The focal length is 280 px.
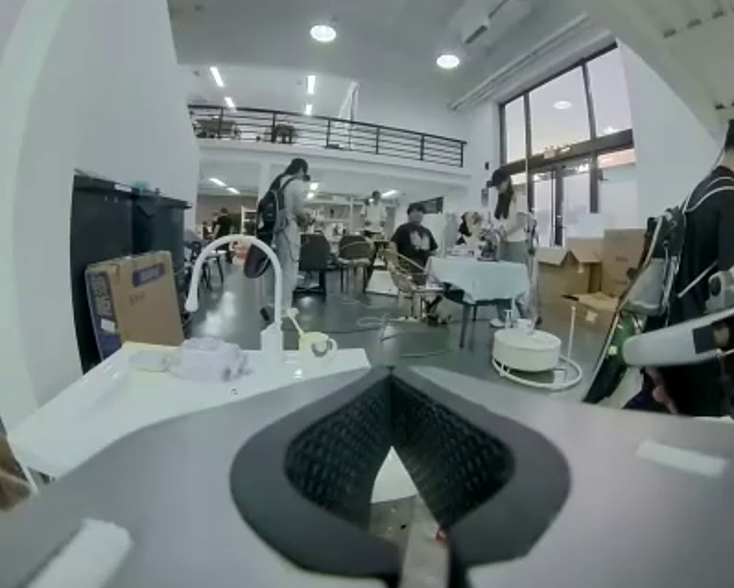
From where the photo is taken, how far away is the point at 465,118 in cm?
627.4

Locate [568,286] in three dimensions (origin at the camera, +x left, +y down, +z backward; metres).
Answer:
(-2.507, 0.002, -2.998)

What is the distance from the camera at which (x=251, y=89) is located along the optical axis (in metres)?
5.72

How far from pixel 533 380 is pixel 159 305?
2.15 metres

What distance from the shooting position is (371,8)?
3.78m

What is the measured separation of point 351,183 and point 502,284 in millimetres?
5343

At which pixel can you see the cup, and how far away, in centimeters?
[318, 343], 72.5 centimeters

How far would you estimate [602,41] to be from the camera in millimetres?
2501

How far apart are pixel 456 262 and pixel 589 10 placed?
2.02 meters

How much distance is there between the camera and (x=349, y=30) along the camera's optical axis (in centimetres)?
444.2

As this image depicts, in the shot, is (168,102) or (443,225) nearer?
(168,102)

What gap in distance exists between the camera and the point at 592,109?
11.067 ft

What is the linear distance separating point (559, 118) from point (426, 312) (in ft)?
16.96

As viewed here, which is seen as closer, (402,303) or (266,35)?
(402,303)

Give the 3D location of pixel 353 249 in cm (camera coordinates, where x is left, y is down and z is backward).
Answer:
(18.4, -56.3, -354.7)

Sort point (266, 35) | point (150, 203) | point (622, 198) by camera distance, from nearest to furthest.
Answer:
point (150, 203) < point (622, 198) < point (266, 35)

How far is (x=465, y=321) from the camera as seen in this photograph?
2.14 m

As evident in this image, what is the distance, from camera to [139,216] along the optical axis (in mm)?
1505
